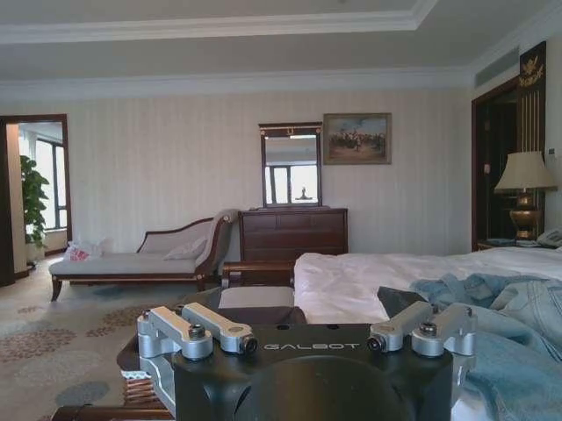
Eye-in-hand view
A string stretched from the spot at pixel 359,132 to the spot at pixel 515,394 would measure three hundred eighty-six centimetres.
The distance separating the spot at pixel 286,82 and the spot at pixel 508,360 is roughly four hundred four centimetres.
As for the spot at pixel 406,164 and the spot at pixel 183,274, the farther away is the spot at pixel 406,164.
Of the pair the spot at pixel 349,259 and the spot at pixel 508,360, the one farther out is the spot at pixel 349,259.
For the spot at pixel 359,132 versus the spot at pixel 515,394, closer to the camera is the spot at pixel 515,394.
